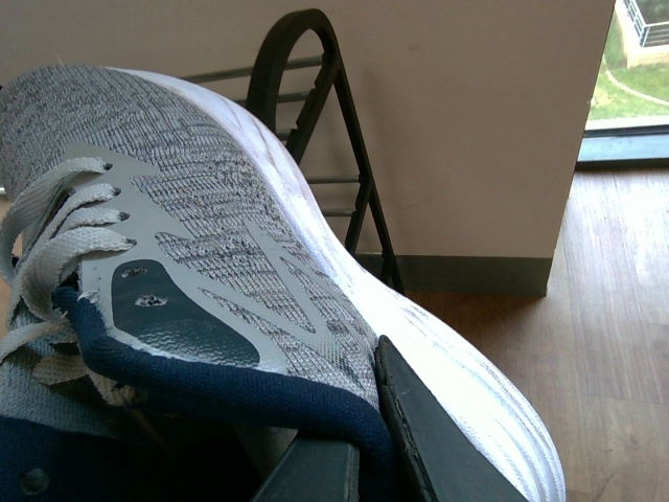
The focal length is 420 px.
Q: distance camera the spot at (434,83)
In cm, please. A rough figure will do.
A: approx. 46 cm
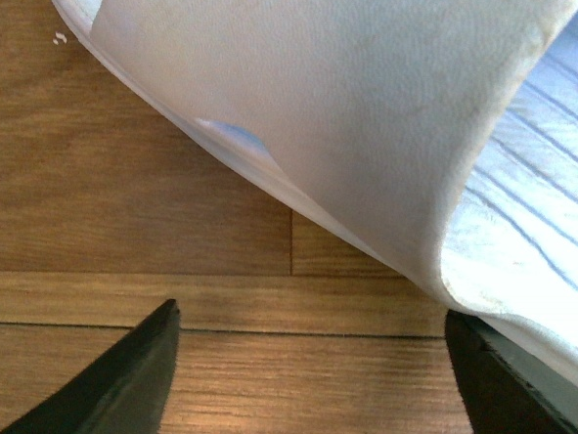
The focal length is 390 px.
Q: distance camera the spot at (562,342)
In cm, please. A rough figure will do.
A: approx. 9 cm
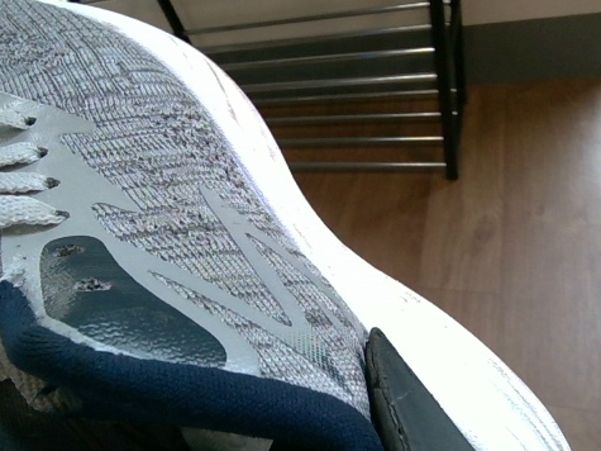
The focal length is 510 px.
Q: distance camera the spot at (289,285)
In cm, please. A rough figure will do.
A: approx. 9 cm
